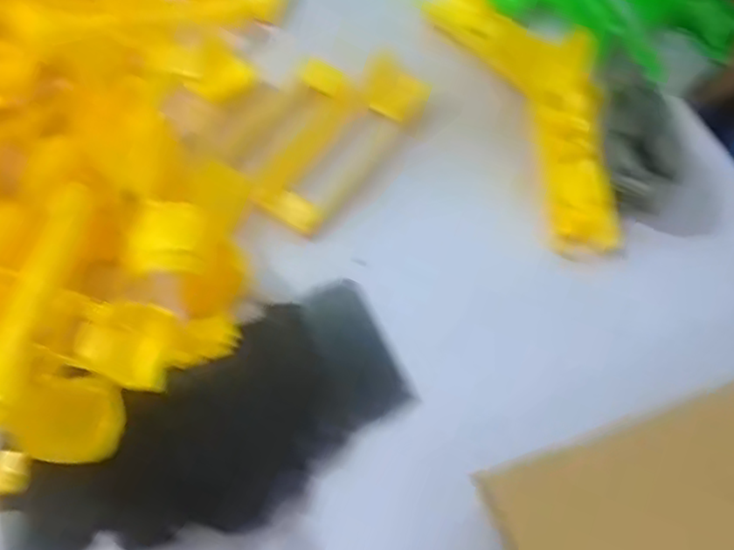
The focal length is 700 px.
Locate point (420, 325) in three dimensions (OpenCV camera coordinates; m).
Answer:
(0.037, 0.034, 0.473)

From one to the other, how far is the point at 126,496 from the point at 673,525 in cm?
28.9

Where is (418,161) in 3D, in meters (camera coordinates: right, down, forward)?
(0.038, -0.083, 0.510)

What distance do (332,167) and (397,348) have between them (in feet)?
0.457

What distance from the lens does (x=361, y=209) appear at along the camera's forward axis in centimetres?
49.4

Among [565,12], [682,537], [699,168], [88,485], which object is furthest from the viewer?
[565,12]

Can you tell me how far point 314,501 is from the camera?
0.407 meters

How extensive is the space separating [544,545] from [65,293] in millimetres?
295

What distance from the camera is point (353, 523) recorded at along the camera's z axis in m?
0.400

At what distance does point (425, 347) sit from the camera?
0.462 m

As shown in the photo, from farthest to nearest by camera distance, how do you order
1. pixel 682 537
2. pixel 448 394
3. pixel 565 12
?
pixel 565 12, pixel 448 394, pixel 682 537

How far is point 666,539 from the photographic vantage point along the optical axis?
1.041 feet

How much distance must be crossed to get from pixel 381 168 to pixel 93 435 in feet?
0.851

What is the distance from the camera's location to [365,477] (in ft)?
1.350

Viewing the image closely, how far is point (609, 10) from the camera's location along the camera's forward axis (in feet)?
1.849

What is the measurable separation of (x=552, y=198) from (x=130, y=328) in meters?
0.289

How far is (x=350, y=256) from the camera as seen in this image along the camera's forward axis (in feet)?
1.602

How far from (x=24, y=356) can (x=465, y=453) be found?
257mm

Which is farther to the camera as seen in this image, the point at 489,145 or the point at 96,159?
the point at 489,145

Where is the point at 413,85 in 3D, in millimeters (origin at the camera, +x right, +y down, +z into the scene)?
(35, -142, 523)

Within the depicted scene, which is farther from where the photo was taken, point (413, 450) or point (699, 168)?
point (699, 168)

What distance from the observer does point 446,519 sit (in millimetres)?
400
